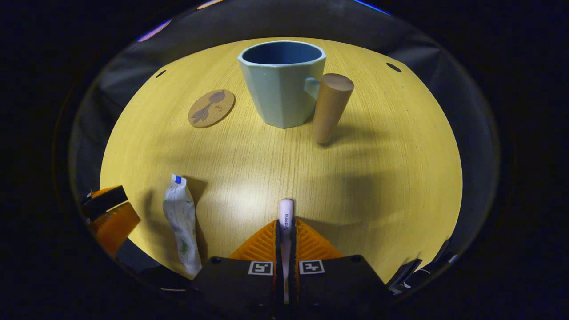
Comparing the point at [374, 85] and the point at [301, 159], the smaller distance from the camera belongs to the point at [301, 159].
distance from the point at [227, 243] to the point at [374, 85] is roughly thirty-five centimetres
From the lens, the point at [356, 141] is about fifteen centimetres away.
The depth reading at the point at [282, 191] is fourteen centimetres.
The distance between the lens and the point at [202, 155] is sixteen centimetres.
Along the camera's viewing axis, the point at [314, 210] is thirteen centimetres out.
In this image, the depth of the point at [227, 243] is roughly thirteen centimetres.
